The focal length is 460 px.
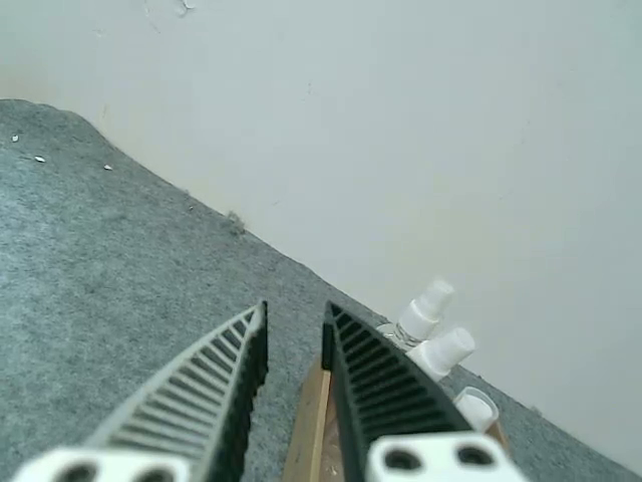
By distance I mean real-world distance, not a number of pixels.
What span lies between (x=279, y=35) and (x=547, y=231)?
1.175 ft

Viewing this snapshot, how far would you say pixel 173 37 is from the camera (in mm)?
529

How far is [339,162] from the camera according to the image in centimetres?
53.4

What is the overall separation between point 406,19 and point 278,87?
15.4 centimetres

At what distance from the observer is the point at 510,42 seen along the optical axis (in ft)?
1.426

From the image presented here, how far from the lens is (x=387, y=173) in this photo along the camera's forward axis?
52.2cm

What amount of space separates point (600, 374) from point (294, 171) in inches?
17.18

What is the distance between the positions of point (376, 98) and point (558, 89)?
0.175 meters

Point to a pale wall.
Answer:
[402, 121]

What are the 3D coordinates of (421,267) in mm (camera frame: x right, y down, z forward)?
(134, 35, 558)

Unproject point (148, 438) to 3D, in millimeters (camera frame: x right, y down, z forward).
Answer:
(-29, 35, 81)

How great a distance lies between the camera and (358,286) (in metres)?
0.595

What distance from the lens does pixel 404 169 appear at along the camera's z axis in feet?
1.685

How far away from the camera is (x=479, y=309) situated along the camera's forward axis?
55.6 centimetres

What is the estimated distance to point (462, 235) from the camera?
526mm
